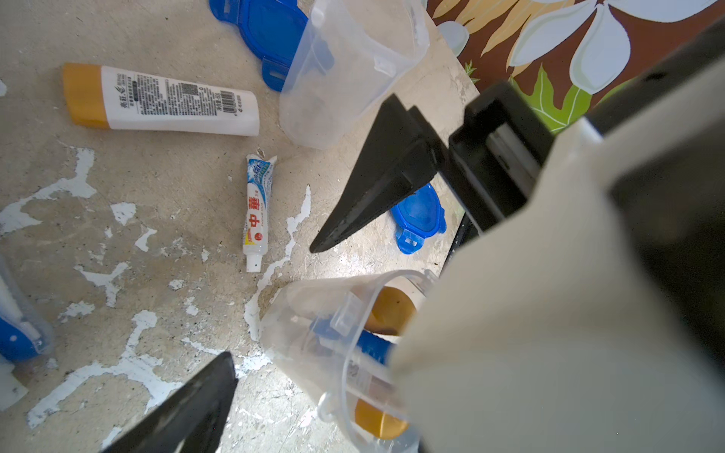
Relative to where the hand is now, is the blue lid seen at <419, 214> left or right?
Right
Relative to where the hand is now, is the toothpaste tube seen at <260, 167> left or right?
Left
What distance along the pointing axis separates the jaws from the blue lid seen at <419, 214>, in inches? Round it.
Roughly 9 inches
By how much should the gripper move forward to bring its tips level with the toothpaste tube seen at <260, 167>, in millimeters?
Roughly 160 millimeters
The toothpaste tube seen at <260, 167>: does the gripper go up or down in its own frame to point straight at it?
Up
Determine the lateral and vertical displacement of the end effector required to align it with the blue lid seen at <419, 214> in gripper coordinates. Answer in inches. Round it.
3 inches right, 2 inches down
